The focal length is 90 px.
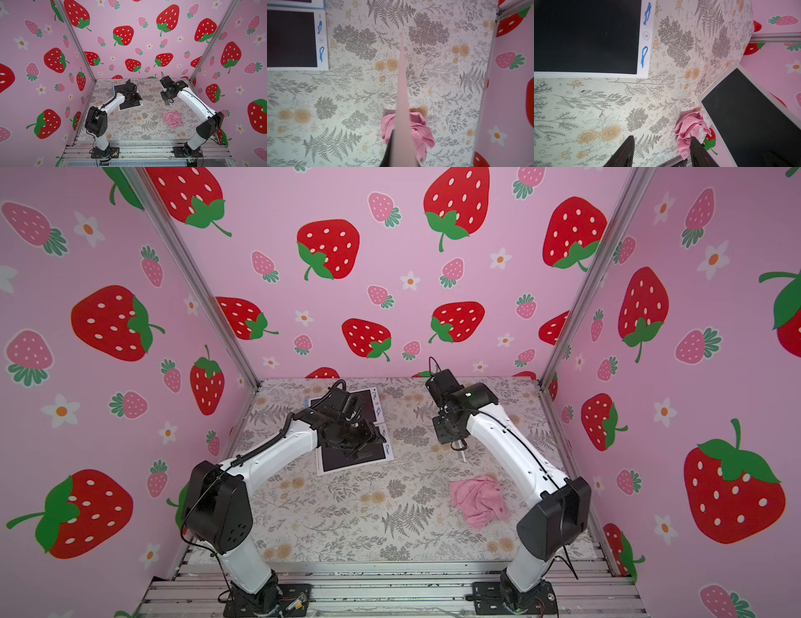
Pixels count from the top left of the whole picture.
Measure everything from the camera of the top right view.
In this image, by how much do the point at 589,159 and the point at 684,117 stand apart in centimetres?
27.2

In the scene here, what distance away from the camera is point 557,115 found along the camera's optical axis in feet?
0.466

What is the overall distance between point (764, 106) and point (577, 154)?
0.391 metres

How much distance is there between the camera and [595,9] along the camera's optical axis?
0.126m

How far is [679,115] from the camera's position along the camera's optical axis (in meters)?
0.337

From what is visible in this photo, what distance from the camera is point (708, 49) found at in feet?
1.033

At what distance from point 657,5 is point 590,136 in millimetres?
265

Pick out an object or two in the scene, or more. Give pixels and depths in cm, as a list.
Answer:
- white-framed drawing tablet (750, 118): 21.5 cm

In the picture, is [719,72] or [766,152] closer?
[766,152]

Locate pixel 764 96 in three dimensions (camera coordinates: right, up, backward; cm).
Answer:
(21.5, -2.0, -20.1)

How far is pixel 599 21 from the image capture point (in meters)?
0.133

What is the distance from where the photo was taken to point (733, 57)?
0.456m

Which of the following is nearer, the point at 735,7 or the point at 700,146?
the point at 700,146

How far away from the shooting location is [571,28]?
0.119m

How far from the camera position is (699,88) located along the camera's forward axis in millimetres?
361

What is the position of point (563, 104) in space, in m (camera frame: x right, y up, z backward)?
(-0.155, -0.026, -0.142)

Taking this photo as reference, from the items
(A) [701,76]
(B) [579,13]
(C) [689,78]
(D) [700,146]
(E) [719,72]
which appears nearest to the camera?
(D) [700,146]

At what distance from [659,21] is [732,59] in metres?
0.439
